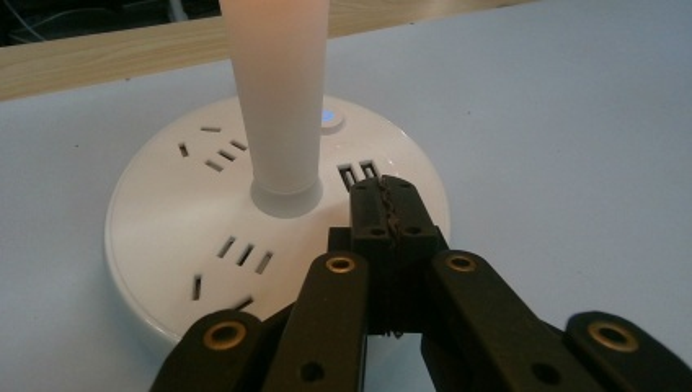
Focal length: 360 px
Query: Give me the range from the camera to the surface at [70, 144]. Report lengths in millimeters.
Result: approx. 167 millimeters
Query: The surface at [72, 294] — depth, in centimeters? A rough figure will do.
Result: approx. 13 centimeters
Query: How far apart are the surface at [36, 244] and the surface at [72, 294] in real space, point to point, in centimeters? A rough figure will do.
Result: approx. 3 centimeters
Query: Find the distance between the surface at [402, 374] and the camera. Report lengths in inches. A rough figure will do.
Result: approx. 5 inches
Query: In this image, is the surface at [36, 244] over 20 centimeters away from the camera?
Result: no
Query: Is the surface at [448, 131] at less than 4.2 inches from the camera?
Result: no
